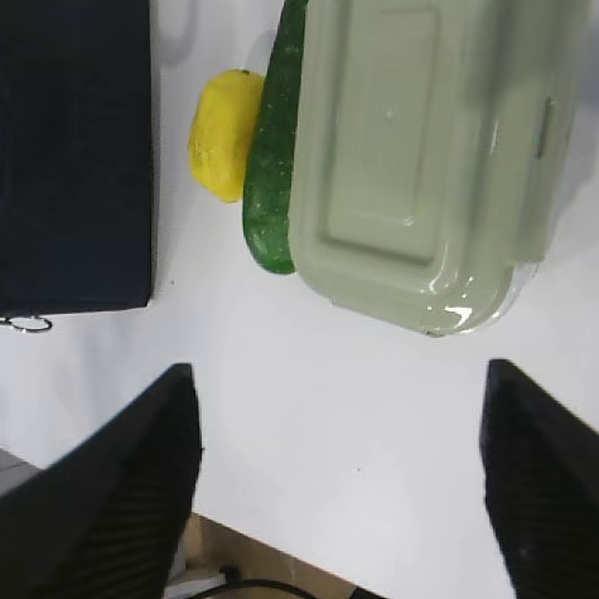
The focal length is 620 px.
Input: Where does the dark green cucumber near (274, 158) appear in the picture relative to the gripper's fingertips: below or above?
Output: above
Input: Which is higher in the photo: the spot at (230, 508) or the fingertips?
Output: the fingertips
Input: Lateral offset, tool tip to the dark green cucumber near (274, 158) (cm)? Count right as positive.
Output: -2.5
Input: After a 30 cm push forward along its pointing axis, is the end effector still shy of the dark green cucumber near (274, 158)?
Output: no
